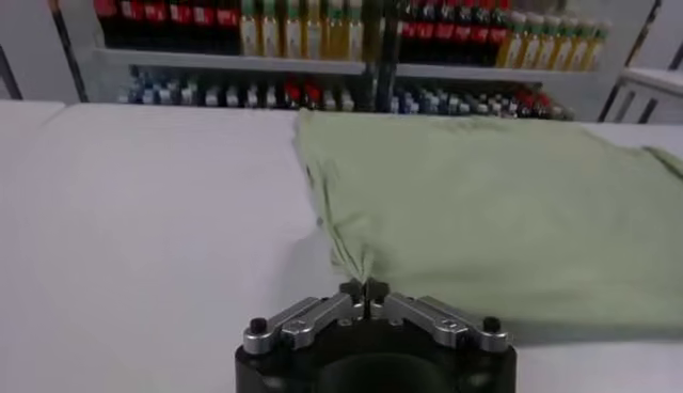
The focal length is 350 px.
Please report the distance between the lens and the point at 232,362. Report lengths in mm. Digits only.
232
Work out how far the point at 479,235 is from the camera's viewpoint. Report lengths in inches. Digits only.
14.5
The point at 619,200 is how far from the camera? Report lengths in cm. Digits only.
46.1
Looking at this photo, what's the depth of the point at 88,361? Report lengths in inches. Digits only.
8.8
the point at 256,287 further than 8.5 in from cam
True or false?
true
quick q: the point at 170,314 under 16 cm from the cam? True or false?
false
